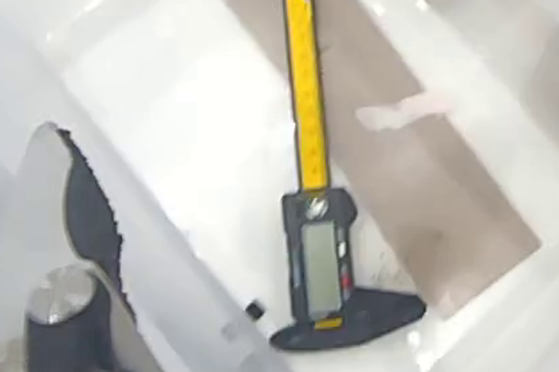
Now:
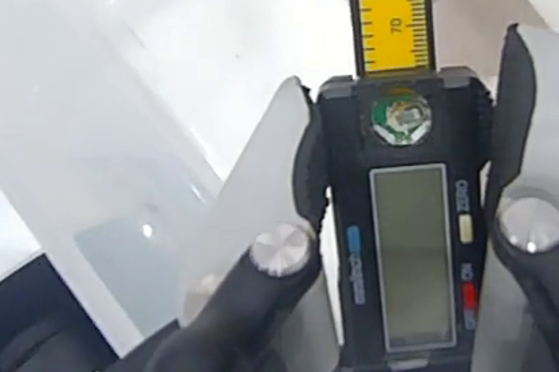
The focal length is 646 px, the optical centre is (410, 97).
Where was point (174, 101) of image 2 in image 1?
[106, 118]
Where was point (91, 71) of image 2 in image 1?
[33, 91]
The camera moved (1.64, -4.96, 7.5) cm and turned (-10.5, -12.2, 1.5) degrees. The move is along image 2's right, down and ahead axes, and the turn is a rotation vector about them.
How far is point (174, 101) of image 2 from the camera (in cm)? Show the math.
Match in image 1: (106, 118)
Lens distortion: small
Corrected for the turn = (106, 118) rotated by (10.5, 12.2, -1.5) degrees = (258, 7)
Parallax in y = 7 − 101 = -94 px
Pixels from centre = 7 − 97 = -90 px
Depth = (focal length × move down − pixels from centre × move ahead) ÷ parallax = (646 × (-4.96) − (-90) × 7.5) ÷ (-94) = (-3204.16 − (-675)) ÷ (-94) = -2529.16 ÷ (-94) = 26.9 cm
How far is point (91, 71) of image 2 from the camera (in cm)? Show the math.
Match in image 1: (33, 91)
Lens distortion: too large to triangulate
Depth ≈ 27.4 cm
